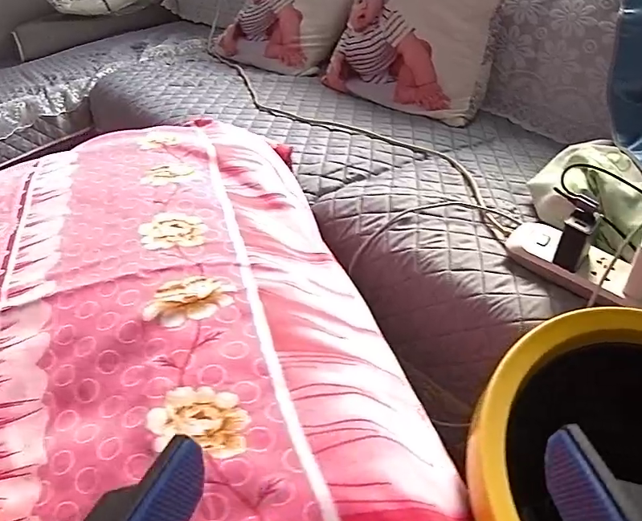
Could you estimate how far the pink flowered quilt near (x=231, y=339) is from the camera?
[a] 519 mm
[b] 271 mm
[b]
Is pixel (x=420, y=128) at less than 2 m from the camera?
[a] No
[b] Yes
[b]
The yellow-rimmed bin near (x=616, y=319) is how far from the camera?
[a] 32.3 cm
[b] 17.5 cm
[a]
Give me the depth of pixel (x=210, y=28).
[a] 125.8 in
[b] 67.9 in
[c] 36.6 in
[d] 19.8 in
[b]
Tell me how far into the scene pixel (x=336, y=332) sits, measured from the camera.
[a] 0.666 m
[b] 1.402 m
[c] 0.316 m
[c]
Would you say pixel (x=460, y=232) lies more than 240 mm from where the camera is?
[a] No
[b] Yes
[b]
